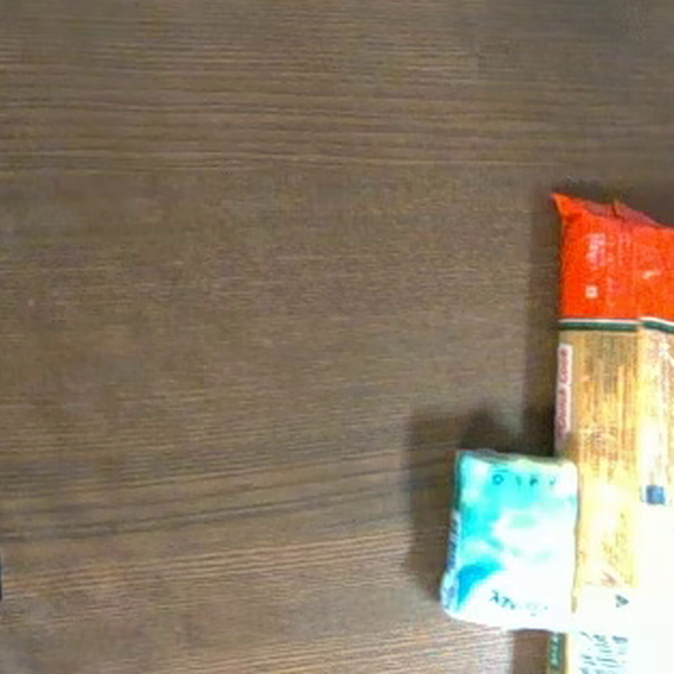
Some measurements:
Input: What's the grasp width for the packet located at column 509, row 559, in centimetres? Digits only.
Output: 5.3
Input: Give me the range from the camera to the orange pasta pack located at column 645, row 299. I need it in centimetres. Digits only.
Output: 33.1
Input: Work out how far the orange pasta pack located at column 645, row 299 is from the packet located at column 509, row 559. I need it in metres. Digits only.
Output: 0.136
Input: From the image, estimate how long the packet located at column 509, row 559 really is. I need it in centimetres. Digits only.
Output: 7.6
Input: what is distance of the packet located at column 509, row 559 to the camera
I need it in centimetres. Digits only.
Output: 31.1
